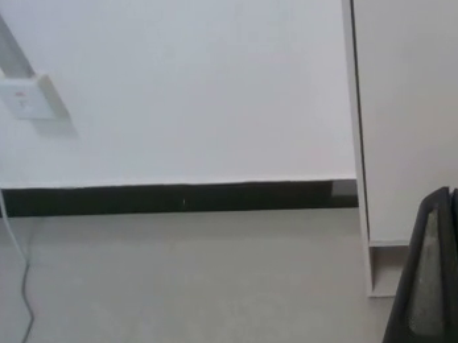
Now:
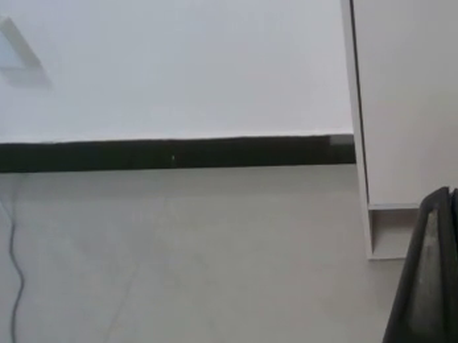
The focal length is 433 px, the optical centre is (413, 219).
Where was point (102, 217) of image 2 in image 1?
[112, 257]
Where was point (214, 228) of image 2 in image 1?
[220, 268]
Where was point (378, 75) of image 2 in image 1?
[378, 121]
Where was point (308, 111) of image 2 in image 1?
[313, 158]
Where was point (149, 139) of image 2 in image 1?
[163, 184]
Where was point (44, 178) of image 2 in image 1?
[60, 222]
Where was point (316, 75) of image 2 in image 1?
[321, 125]
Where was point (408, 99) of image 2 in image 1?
[406, 142]
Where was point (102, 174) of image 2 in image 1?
[115, 218]
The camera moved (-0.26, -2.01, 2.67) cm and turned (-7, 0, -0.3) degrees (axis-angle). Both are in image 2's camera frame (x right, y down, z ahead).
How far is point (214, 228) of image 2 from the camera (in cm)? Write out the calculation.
In image 1: (220, 268)
Lens distortion: small
Without the rotation = (220, 268) rotated by (7, 0, 0.3) degrees = (221, 214)
Disparity in y = 214 - 228 = -14 px
Pixels from centre = 214 - 219 = -5 px
Depth = (focal length * move down - pixels from centre * move ahead) / disparity = (433 * (-2.01) - (-5) * 2.67) / (-14) = (-870.33 - (-13.35)) / (-14) = -856.98 / (-14) = 61.2 cm
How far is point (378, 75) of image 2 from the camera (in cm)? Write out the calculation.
In image 1: (378, 121)
Lens distortion: small
Without the rotation = (378, 121) rotated by (7, 0, 0.3) degrees = (377, 63)
Disparity in y = 63 - 75 = -12 px
Pixels from centre = 63 - 219 = -156 px
Depth = (focal length * move down - pixels from centre * move ahead) / disparity = (433 * (-2.01) - (-156) * 2.67) / (-12) = (-870.33 - (-416.52)) / (-12) = -453.81 / (-12) = 37.8 cm
